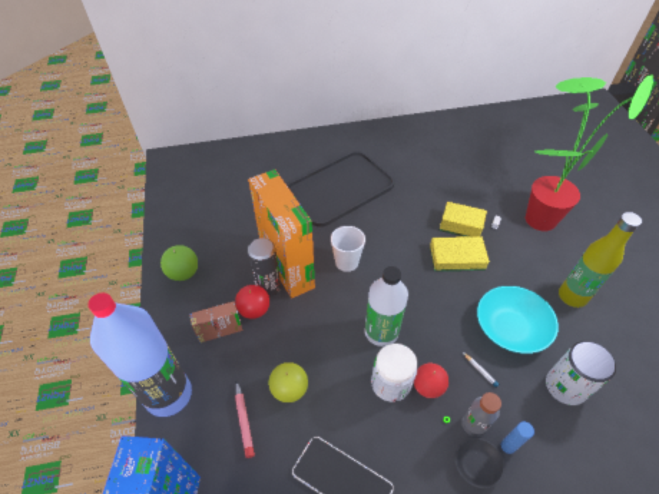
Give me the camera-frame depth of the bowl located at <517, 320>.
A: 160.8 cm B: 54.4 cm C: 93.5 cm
C: 93.5 cm
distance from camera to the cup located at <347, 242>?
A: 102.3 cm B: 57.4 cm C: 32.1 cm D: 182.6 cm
A: 102.3 cm
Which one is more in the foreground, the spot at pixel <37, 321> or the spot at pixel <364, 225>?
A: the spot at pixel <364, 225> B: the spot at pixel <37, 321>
A: the spot at pixel <364, 225>
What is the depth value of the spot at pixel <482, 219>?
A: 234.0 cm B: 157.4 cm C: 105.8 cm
C: 105.8 cm
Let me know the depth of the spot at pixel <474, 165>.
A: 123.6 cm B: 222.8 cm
A: 123.6 cm
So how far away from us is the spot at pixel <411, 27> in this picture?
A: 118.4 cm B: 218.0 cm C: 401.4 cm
A: 118.4 cm
